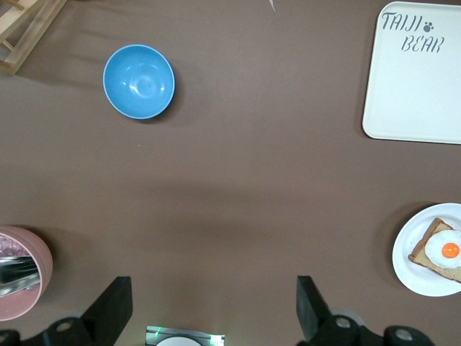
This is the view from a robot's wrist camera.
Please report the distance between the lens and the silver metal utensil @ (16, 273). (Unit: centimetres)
58.7 cm
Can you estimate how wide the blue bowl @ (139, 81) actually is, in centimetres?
13.3 cm
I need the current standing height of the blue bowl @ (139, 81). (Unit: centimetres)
4.9 cm
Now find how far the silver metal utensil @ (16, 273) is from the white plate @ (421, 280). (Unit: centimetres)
89.5 cm
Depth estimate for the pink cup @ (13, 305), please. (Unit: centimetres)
58.8 cm
